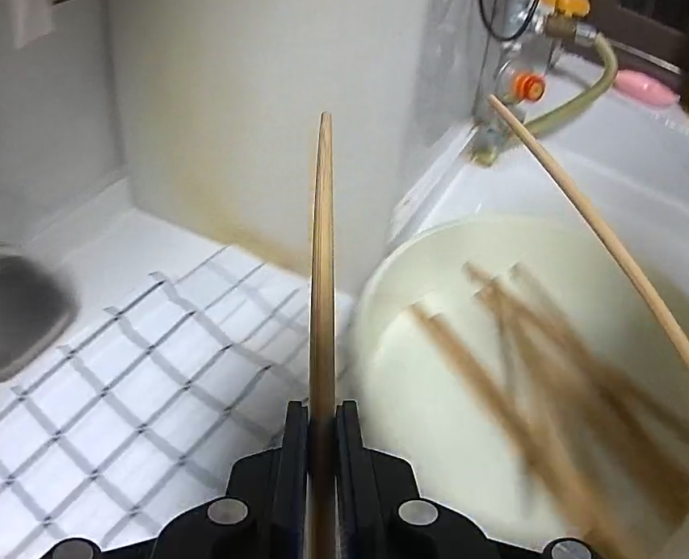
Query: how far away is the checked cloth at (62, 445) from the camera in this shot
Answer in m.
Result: 0.282 m
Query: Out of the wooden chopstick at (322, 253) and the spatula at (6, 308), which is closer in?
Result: The wooden chopstick
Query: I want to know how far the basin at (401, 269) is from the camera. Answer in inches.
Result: 13.8 in
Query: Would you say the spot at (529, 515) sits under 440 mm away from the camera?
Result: Yep
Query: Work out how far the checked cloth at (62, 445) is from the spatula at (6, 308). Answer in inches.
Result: 4.2 in
